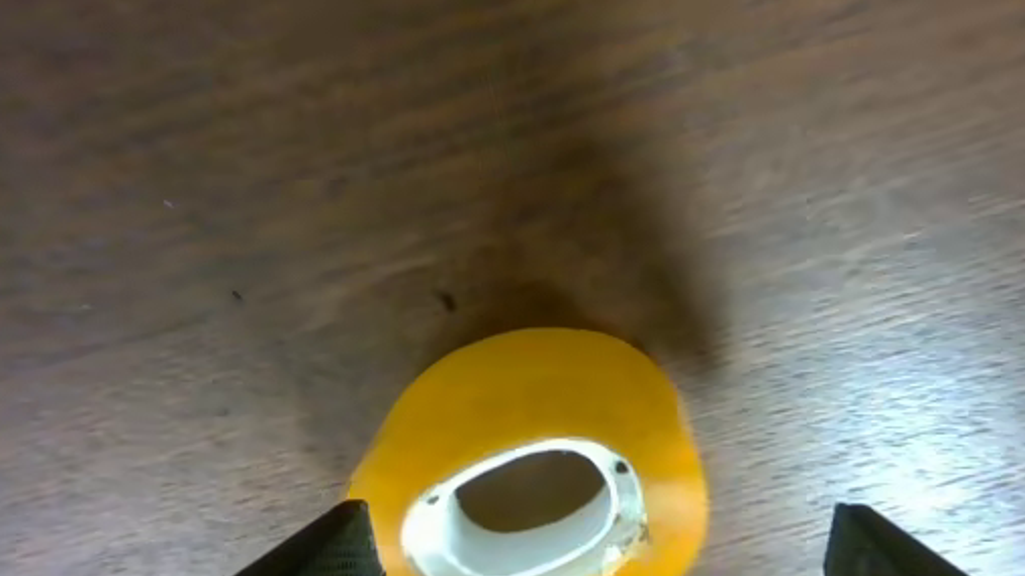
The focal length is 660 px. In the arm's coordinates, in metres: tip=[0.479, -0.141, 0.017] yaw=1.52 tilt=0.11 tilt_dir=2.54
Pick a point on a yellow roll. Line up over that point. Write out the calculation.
Yellow roll: pixel (532, 492)
Spot straight below the gripper: (602, 495)
Offset right in the picture ≈ -0.012 m
Offset up in the picture ≈ -0.011 m
Picture right, in the arm's axes = (cos(yaw), sin(yaw)) = (cos(1.52), sin(1.52)) = (0.051, 0.999)
Picture up, in the arm's axes = (-sin(yaw), cos(yaw)) = (-0.999, 0.051)
Move = offset right × picture right + offset up × picture up = -0.012 × (0.051, 0.999) + (-0.011) × (-0.999, 0.051) = (0.010, -0.013) m
Goal = tip + move = (0.479, -0.141) + (0.010, -0.013) = (0.489, -0.154) m
Length of the move = √(0.010² + (-0.013)²) = 0.016 m
Lined up before moving (within 0.02 m)? 0.016 < 0.02, so yes
